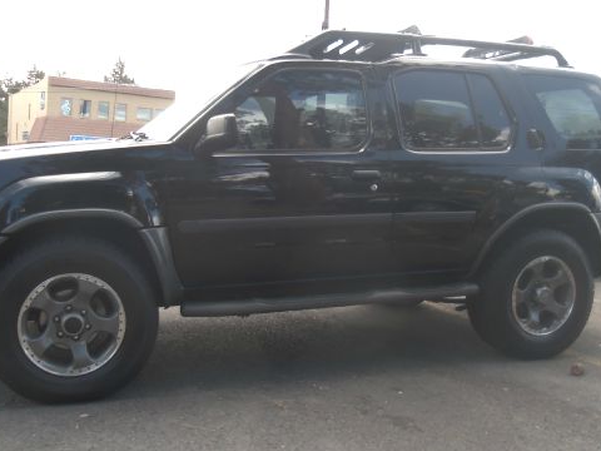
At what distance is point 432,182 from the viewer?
4.39 meters

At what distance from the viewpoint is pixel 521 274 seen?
475 centimetres

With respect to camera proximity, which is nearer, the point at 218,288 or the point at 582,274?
the point at 218,288

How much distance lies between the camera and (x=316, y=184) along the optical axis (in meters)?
4.05

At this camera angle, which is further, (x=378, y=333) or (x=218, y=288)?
(x=378, y=333)

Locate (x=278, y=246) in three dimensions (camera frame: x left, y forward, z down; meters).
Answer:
(0.13, 4.00, 0.13)

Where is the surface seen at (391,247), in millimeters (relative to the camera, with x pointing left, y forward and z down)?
(-588, 4319, 142)

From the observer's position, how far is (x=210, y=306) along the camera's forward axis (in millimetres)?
3843

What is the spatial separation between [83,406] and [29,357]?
40 centimetres

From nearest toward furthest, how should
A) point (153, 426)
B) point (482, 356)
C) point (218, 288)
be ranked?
point (153, 426), point (218, 288), point (482, 356)

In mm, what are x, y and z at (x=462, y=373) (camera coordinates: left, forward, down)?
(-1077, 4447, 988)

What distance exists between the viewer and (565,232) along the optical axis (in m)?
4.99

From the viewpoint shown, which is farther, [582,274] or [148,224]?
[582,274]

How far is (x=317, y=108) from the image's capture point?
419cm

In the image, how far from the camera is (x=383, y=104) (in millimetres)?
4360

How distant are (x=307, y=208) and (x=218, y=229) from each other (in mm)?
574

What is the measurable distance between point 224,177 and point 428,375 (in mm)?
1892

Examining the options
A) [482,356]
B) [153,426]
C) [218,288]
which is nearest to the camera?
[153,426]

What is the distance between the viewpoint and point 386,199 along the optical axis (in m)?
4.25

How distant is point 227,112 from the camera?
157 inches

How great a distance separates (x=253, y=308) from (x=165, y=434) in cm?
93

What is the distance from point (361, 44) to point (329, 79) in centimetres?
48

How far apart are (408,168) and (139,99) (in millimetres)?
50324
